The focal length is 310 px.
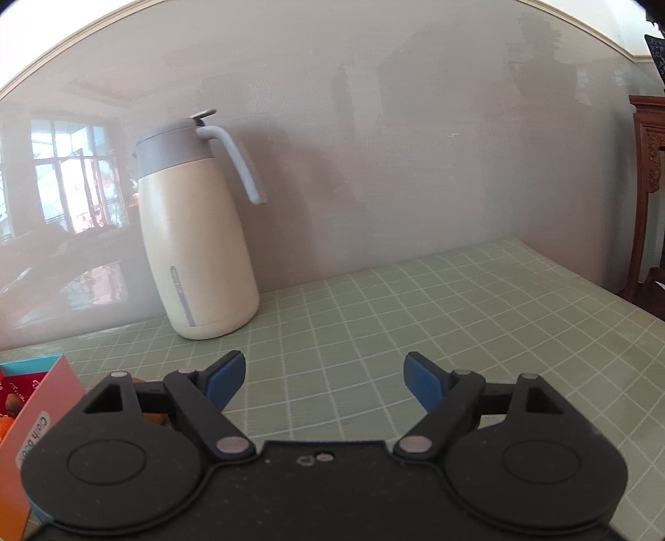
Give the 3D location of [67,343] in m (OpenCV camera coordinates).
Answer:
(-0.453, 0.107, 0.397)

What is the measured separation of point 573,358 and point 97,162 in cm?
66.6

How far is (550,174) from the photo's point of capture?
489 millimetres

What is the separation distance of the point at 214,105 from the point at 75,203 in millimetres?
288

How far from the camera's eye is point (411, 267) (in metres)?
0.447

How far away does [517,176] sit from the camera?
480 millimetres

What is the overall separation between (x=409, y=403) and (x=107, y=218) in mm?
499

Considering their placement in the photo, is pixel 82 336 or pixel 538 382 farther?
pixel 82 336

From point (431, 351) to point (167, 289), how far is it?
0.974 feet

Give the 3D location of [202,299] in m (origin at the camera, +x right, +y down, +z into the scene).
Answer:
(-0.141, 0.018, 0.335)

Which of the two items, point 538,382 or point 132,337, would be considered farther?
point 132,337

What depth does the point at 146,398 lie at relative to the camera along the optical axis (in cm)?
7.8

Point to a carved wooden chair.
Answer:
[648, 187]

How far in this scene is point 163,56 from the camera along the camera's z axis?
0.331 meters

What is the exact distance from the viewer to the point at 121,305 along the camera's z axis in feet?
1.503

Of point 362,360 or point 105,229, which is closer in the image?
point 362,360

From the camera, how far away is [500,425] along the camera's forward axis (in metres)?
0.057

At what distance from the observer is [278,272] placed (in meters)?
0.480
